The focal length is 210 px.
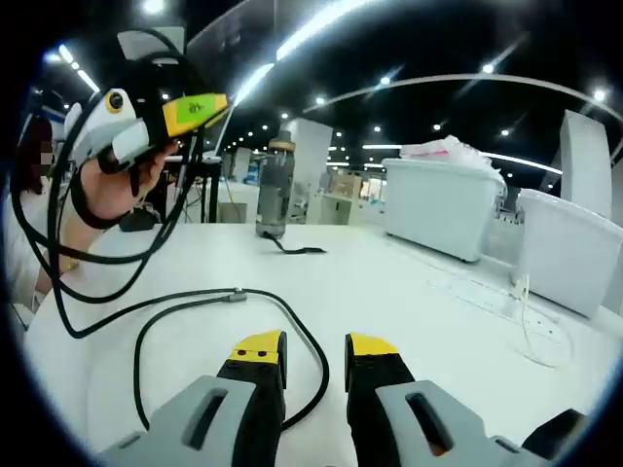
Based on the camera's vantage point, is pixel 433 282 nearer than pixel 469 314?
No

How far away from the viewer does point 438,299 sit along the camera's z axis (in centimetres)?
27.0

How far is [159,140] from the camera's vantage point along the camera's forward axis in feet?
0.368

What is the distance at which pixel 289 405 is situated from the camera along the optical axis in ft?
0.307

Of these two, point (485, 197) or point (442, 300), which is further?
point (485, 197)

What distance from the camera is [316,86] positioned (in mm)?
3269

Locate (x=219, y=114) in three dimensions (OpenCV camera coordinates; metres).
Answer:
(-0.076, -0.090, 0.121)

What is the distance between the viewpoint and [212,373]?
0.336 ft

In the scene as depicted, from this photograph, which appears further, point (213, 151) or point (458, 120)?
point (458, 120)

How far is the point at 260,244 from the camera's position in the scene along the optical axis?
0.403 m

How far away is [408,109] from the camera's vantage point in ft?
11.246

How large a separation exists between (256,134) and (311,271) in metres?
5.798

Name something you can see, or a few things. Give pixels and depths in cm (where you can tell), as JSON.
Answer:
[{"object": "white desk", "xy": [389, 282], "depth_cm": 31.6}, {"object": "dark water bottle", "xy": [275, 185]}, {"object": "short black strap", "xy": [298, 251], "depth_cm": 39.3}, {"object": "thin white cord", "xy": [524, 319]}, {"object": "cable", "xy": [88, 257]}, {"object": "person", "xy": [29, 195]}]

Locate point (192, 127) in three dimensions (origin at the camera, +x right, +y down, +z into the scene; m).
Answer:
(-0.093, -0.076, 0.112)

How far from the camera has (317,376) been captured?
0.405ft

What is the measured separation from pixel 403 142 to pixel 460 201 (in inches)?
211.17

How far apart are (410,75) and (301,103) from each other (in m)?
2.609

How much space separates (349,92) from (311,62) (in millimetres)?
986
